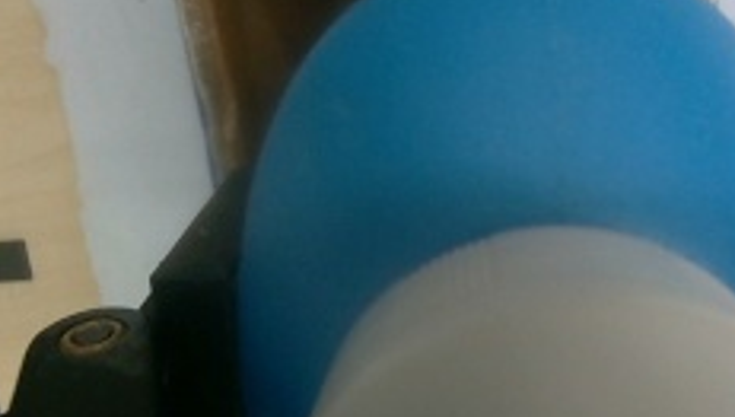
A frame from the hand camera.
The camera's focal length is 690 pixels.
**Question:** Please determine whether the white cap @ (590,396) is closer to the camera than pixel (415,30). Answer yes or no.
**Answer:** yes

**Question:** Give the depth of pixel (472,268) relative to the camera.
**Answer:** about 68 mm

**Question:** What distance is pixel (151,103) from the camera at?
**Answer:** about 317 mm

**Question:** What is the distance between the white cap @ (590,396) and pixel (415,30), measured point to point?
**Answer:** about 50 mm

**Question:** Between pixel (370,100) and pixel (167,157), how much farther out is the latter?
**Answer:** about 240 mm

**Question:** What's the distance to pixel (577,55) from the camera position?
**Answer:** about 81 mm

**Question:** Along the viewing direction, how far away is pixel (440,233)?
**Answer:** about 77 mm

